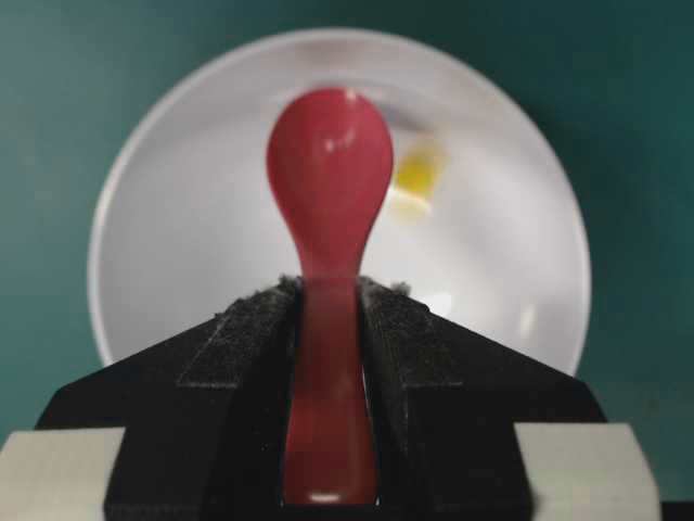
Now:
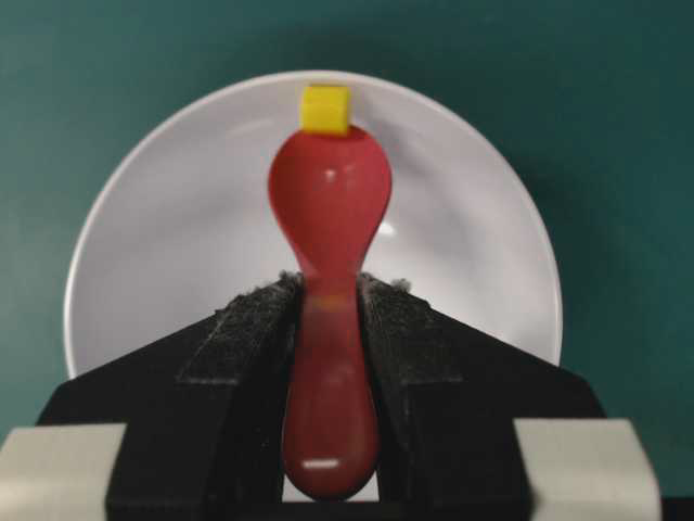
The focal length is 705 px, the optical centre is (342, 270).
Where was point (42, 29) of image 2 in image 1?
out of view
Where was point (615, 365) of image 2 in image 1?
[637, 327]
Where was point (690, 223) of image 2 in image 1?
out of view
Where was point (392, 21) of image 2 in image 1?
out of view
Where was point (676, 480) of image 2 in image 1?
[683, 439]
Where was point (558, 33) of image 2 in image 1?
out of view
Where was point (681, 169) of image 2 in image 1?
out of view
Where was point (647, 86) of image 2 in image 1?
out of view
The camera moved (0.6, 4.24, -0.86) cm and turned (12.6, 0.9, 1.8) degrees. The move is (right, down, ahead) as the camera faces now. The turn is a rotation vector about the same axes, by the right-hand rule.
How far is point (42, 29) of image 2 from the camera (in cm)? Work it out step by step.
Match in image 1: out of view, so can't triangulate
Estimated depth ≈ 32.2 cm
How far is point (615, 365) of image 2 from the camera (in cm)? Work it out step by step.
Match in image 1: (637, 327)
Lens distortion: small
With the camera's turn undone = (637, 327) rotated by (-12.6, -0.9, -1.8) degrees = (640, 478)
Disparity in y = 478 - 365 = 113 px
Pixels from centre = 478 - 270 = 208 px
Depth = (focal length × move down - pixels from centre × move ahead) / disparity = (705 × 4.24 - 208 × (-0.86)) / 113 = (2989.2 - (-178.88)) / 113 = 3168.08 / 113 = 28.0 cm
